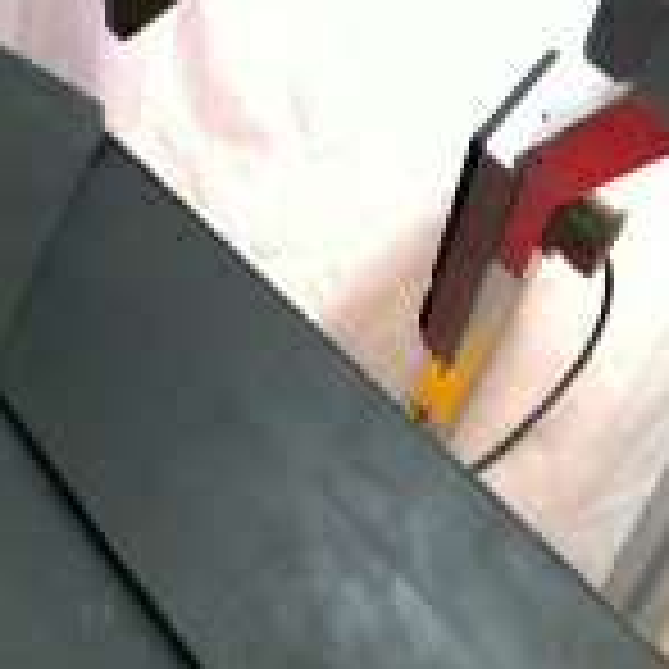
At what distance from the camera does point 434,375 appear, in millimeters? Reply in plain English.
Point 434,375 is at a depth of 588 mm.
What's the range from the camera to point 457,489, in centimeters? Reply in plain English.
Relative to the camera, point 457,489 sits at a depth of 50.3 cm.
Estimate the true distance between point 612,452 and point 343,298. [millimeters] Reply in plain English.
The distance of point 612,452 from point 343,298 is about 225 mm.
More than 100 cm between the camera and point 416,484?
no
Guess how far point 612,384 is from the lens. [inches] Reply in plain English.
From the viewpoint of this photo, point 612,384 is 22.6 in away.
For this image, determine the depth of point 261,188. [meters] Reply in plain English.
Relative to the camera, point 261,188 sits at a depth of 0.666 m.
